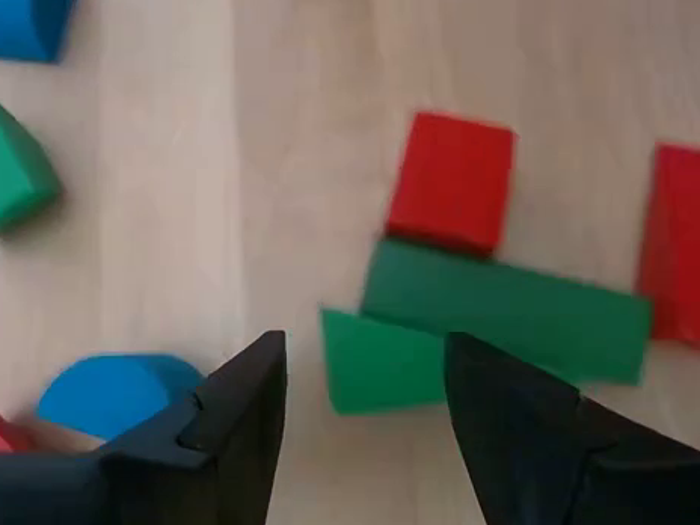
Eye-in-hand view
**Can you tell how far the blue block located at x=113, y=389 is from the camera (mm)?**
Close to 119 millimetres.

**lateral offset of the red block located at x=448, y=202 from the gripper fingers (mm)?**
Roughly 22 millimetres right for the red block located at x=448, y=202.

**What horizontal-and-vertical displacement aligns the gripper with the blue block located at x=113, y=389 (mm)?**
It needs 61 millimetres left and 12 millimetres down.

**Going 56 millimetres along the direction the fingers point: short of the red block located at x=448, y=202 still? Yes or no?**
No.

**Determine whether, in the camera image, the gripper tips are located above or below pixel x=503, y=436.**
In the camera image, the gripper tips are above pixel x=503, y=436.

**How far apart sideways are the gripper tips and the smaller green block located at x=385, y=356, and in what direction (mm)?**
5 millimetres right.

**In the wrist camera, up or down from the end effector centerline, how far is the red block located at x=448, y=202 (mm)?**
Should be 30 millimetres up.

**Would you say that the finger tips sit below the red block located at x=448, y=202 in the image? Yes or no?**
Yes.

